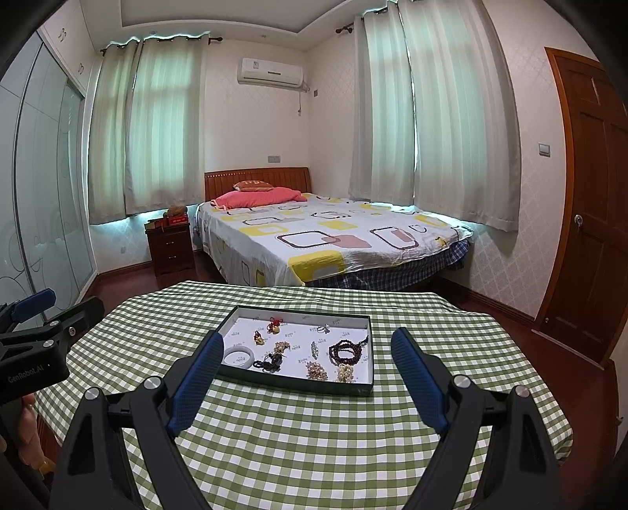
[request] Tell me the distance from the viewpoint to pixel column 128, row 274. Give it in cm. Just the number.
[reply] 214.9
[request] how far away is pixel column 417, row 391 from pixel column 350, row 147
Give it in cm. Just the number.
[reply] 264.9
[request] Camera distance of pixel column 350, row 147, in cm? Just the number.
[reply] 231.4
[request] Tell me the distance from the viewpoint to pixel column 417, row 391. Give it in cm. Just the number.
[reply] 8.2
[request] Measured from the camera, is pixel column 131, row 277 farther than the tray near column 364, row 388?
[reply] yes
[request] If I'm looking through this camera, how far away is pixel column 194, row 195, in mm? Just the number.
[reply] 2288
